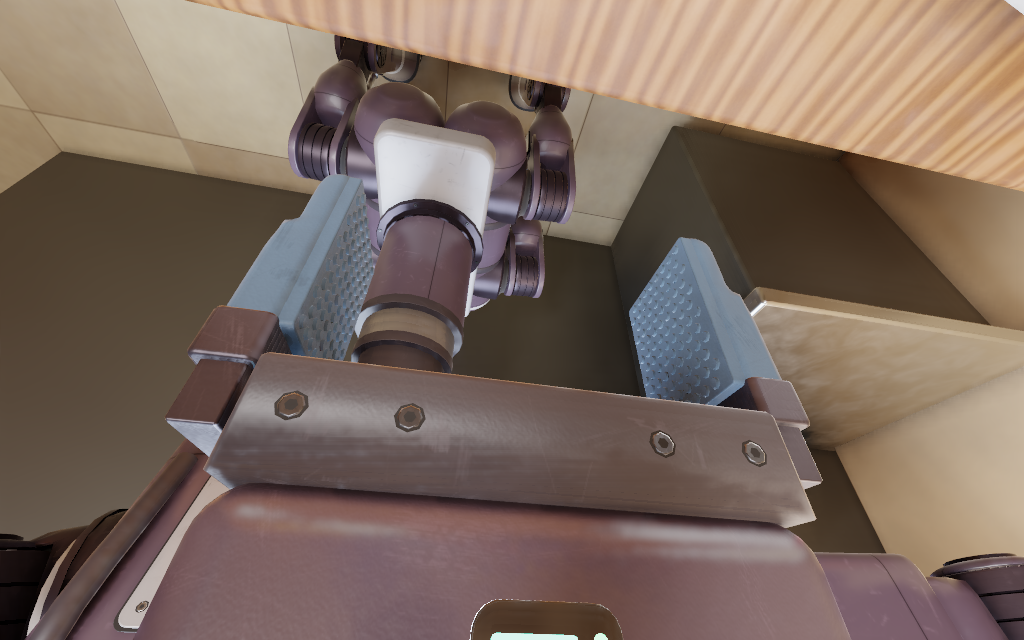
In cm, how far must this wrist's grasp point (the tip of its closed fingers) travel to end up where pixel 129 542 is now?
32.4

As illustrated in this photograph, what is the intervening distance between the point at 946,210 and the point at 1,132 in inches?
103.42

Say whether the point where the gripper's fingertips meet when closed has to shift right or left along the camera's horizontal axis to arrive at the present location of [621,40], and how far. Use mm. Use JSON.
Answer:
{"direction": "right", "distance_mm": 89}

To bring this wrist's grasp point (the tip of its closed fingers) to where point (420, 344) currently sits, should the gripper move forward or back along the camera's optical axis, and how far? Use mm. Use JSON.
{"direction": "forward", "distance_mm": 387}

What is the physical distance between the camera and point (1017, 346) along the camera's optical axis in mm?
702

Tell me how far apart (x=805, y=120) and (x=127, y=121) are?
168.8 centimetres

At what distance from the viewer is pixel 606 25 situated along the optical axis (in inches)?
12.36

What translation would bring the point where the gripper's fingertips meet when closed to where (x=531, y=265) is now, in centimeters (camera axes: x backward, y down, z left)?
(-76.2, -10.3, -4.3)

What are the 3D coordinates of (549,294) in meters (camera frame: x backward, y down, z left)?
(-1.273, -0.083, -0.122)

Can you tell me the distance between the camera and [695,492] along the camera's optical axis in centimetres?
6.4

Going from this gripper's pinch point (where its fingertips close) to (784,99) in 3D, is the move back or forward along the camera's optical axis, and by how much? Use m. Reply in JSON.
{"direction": "forward", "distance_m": 0.224}

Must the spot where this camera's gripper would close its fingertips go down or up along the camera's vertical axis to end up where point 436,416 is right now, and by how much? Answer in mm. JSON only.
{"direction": "down", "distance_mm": 37}

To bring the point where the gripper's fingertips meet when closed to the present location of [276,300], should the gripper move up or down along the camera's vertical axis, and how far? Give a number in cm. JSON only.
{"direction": "down", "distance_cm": 1.8}

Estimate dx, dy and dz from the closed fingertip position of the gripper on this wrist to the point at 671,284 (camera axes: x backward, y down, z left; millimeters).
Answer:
(8, 10, -48)

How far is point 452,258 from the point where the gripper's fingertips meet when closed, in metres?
0.516

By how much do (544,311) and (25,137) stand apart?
67.22 inches

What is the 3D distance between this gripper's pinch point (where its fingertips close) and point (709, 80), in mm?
333

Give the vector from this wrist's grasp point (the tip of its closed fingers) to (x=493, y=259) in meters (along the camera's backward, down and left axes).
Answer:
(-0.707, -0.108, 0.041)

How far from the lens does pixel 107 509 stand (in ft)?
2.354

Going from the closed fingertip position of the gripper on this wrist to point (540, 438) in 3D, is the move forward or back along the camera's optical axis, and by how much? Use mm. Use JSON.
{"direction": "back", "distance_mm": 66}
